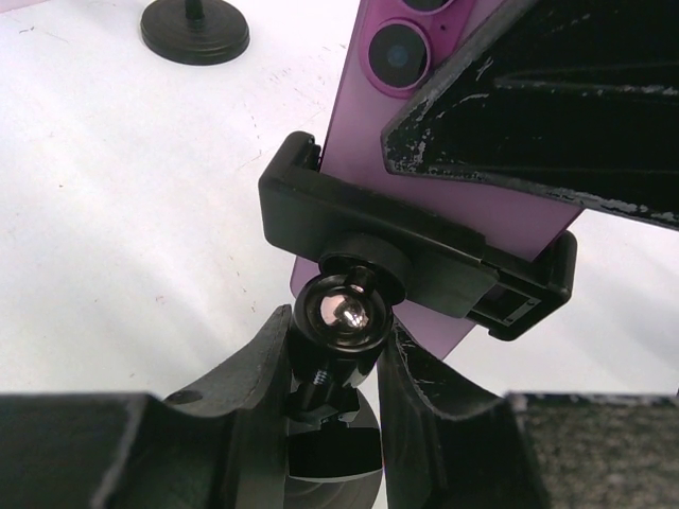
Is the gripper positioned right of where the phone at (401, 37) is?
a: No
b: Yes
a
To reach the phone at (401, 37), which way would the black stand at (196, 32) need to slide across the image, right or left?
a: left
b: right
b
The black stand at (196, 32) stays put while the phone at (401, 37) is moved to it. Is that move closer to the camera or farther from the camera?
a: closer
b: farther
b
